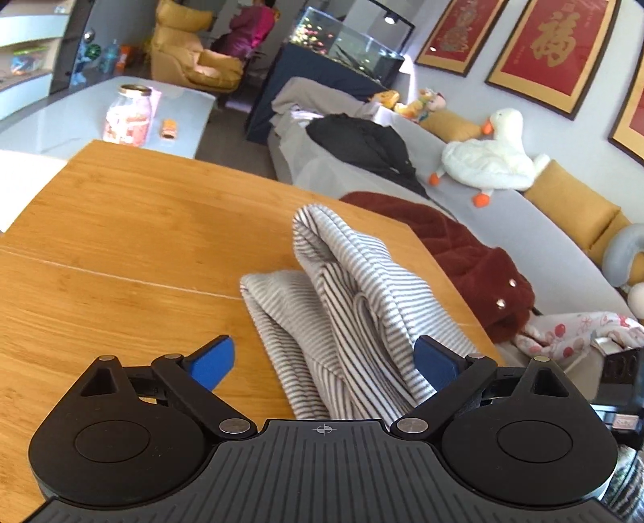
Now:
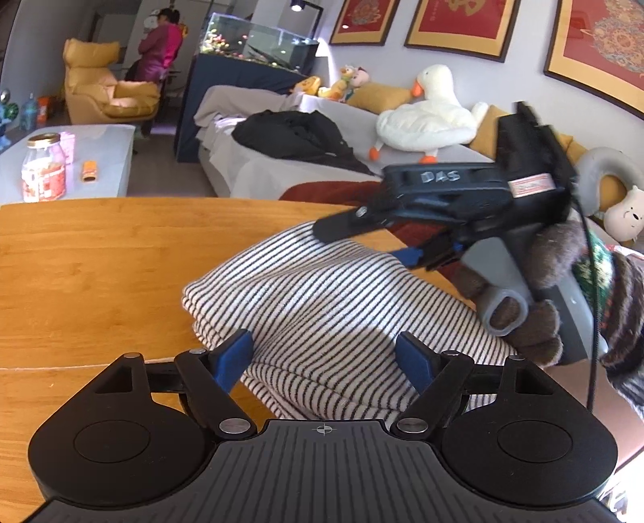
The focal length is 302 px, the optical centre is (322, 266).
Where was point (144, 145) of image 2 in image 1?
[217, 115]
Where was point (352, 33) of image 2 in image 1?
[438, 57]
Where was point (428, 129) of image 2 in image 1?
[489, 168]
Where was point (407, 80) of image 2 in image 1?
[481, 116]
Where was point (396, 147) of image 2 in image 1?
[455, 179]
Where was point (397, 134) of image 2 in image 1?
[459, 166]
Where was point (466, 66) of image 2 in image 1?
[537, 116]
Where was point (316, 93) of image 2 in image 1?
[392, 108]
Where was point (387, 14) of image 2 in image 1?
[474, 47]
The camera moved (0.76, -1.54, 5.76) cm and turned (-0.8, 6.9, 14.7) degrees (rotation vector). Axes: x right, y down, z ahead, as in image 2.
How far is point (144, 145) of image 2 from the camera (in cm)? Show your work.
In image 1: (217, 115)
Lens distortion: too large to triangulate
Depth ~ 214.2 cm
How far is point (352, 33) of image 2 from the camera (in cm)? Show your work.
In image 1: (438, 57)
Lens distortion: too large to triangulate
Depth ~ 170.5 cm
